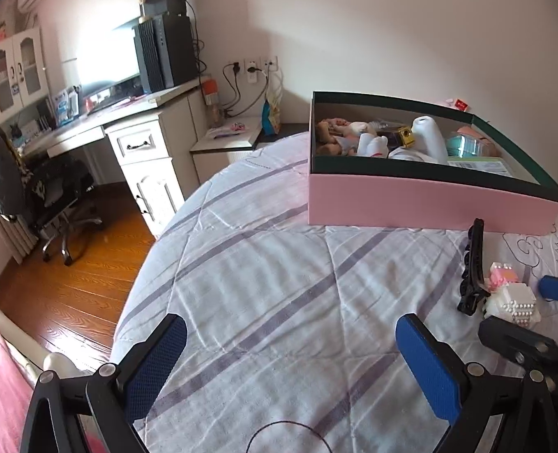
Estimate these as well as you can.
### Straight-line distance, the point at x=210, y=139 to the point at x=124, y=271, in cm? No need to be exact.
80 cm

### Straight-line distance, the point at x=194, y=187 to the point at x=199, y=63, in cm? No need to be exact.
71 cm

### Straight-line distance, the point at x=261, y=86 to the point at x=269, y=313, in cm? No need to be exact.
131 cm

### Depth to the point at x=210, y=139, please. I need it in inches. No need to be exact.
44 in

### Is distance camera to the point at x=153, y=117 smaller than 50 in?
yes

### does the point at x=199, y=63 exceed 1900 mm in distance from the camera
no

